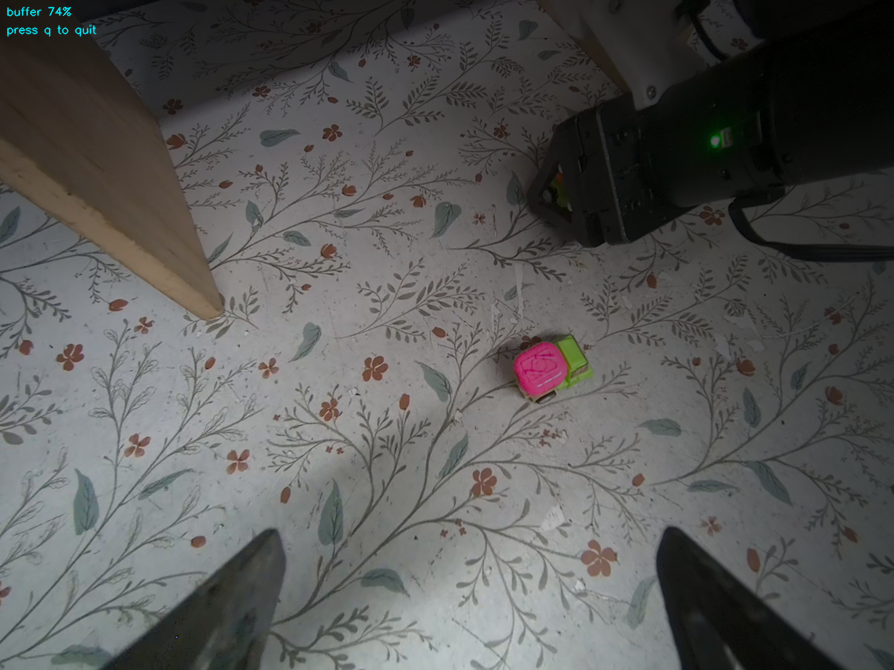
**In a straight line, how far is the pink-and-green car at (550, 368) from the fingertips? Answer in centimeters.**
13.2

